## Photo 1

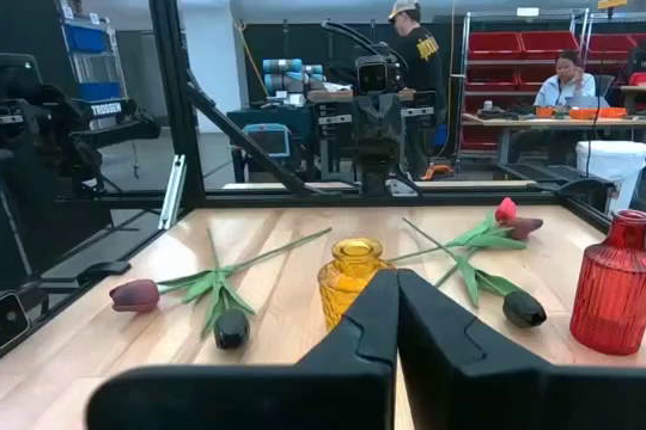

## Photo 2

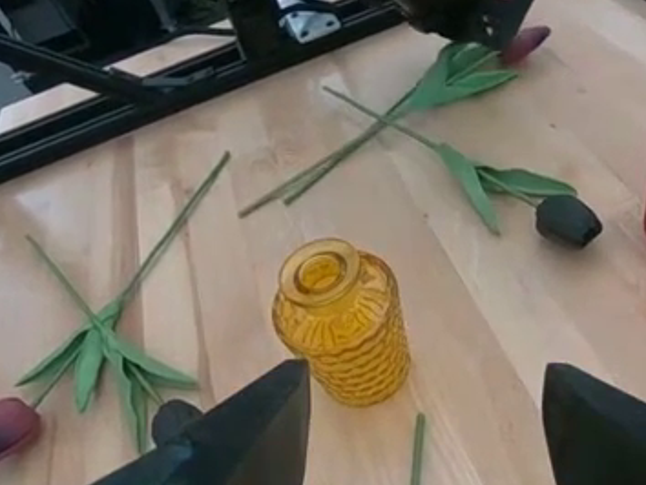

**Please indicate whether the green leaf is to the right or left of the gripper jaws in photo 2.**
right

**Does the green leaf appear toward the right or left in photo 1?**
left

